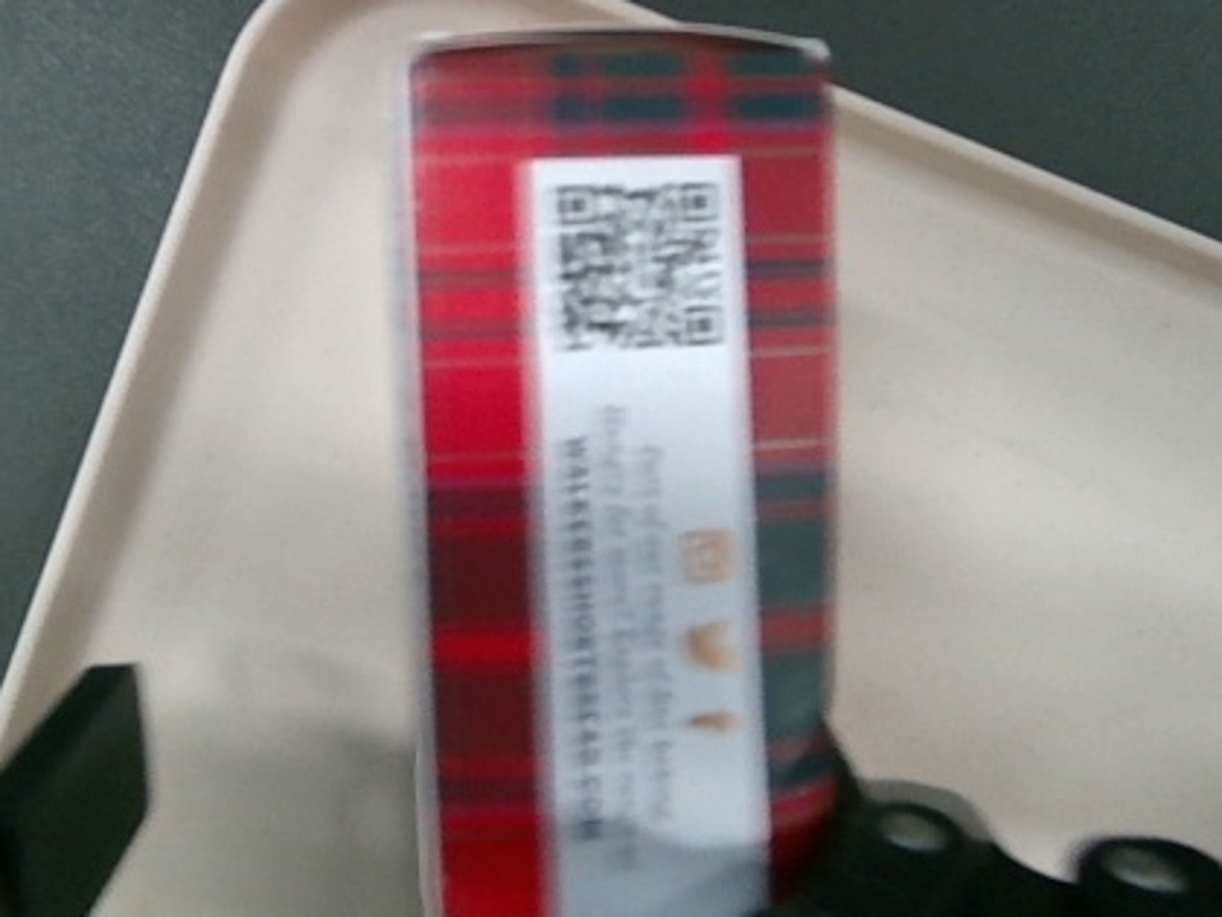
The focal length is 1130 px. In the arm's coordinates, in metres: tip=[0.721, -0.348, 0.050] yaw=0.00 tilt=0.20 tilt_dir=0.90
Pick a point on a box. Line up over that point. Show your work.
Box: pixel (621, 566)
Spot straight below the gripper: (433, 676)
Gap right in the picture: about 0.015 m
Gap up in the picture: about 0.029 m
Picture right, in the arm's axes = (cos(yaw), sin(yaw)) = (cos(0.00), sin(0.00)) = (1.000, 0.000)
Picture up, in the arm's axes = (-sin(yaw), cos(yaw)) = (0.000, 1.000)
Move = gap right * picture right + gap up * picture up = 0.015 * (1.000, 0.000) + 0.029 * (0.000, 1.000) = (0.015, 0.029) m
New position = tip + move = (0.721, -0.348) + (0.015, 0.029) = (0.736, -0.319) m
Distance to move = sqrt(0.015^2 + 0.029^2) = 0.033 m
Lined up before moving (within 0.02 m)? 0.033 >= 0.02, so no
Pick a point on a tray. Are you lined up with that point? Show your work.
Tray: pixel (1095, 534)
Spot straight below the gripper: (433, 676)
Gap right in the picture: about 0.131 m
Gap up in the picture: about 0.008 m
Picture right, in the arm's axes = (cos(yaw), sin(yaw)) = (cos(0.00), sin(0.00)) = (1.000, 0.000)
Picture up, in the arm's axes = (-sin(yaw), cos(yaw)) = (0.000, 1.000)
Move = gap right * picture right + gap up * picture up = 0.131 * (1.000, 0.000) + 0.008 * (0.000, 1.000) = (0.131, 0.008) m
New position = tip + move = (0.721, -0.348) + (0.131, 0.008) = (0.852, -0.340) m
Distance to move = sqrt(0.131^2 + 0.008^2) = 0.131 m
Lined up (within 0.02 m)? 0.131 >= 0.02, so no
